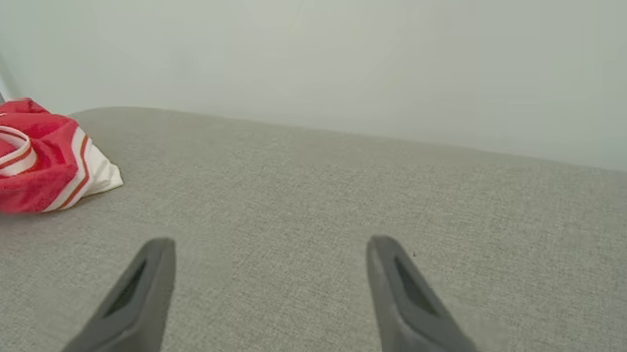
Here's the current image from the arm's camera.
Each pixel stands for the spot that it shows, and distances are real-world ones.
The distance of the point at (472, 73) from the point at (577, 146) is about 12.2 cm.
In terms of distance to the camera, between the point at (216, 92) and the point at (458, 287) the larger belongs to the point at (216, 92).
Between the point at (577, 146) and the point at (3, 344), the one that comes first in depth is the point at (3, 344).
From the lens, the point at (472, 73) is about 48.8 cm away.
The point at (96, 285) sits 27.0 cm from the camera.
